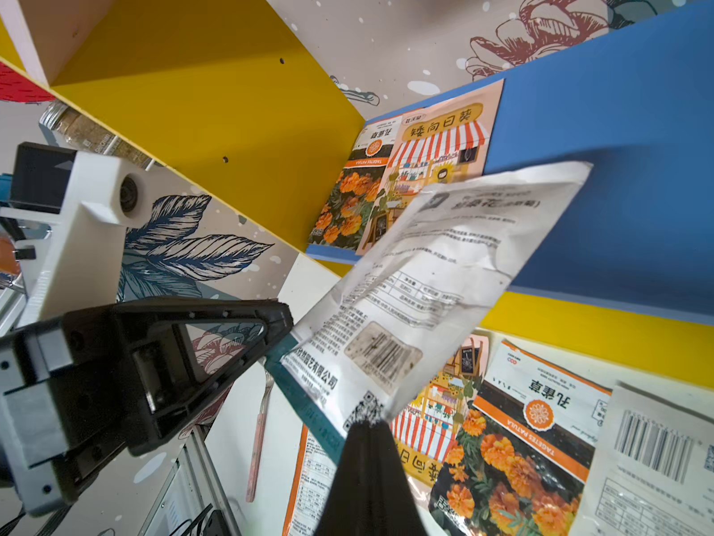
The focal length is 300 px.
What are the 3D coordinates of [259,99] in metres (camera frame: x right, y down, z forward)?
(-0.105, -0.171, 0.328)

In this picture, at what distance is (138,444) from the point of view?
145 millimetres

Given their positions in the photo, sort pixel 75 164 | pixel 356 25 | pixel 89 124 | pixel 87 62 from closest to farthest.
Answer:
pixel 75 164 < pixel 87 62 < pixel 89 124 < pixel 356 25

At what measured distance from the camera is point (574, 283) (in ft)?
0.546

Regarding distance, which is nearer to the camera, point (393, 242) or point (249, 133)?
point (393, 242)

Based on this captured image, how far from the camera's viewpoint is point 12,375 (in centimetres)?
11.5

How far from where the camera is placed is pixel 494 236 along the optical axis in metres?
0.137

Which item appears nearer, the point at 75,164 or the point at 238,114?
the point at 75,164

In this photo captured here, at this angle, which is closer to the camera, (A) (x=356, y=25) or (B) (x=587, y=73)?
(B) (x=587, y=73)

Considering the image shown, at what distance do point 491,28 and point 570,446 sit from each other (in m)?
0.483

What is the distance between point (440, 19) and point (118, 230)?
19.38 inches

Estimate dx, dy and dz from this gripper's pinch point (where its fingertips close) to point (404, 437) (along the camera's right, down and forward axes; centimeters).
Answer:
(5.0, 13.0, 24.6)

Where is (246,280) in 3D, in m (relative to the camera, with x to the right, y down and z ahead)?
(-0.253, 0.026, 0.702)

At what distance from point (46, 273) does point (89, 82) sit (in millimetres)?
186

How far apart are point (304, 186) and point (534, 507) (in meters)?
0.373

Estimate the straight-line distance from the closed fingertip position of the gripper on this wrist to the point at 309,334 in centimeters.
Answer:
6.5

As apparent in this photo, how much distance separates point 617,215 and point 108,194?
26.9 cm

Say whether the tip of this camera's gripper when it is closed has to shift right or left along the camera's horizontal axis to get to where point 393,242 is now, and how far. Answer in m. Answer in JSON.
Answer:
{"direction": "right", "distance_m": 0.020}

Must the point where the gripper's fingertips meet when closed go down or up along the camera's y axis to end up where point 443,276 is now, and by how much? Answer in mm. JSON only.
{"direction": "up", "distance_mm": 46}

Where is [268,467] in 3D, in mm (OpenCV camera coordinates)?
(-137, 289, 475)

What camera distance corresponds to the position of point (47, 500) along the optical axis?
0.116 meters

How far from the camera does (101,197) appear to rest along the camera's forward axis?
5.86 inches

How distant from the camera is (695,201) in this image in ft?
0.475

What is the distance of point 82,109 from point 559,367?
0.453 m

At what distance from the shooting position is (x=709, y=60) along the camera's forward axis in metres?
0.166

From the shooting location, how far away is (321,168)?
388mm

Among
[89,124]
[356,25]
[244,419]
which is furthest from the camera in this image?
[244,419]
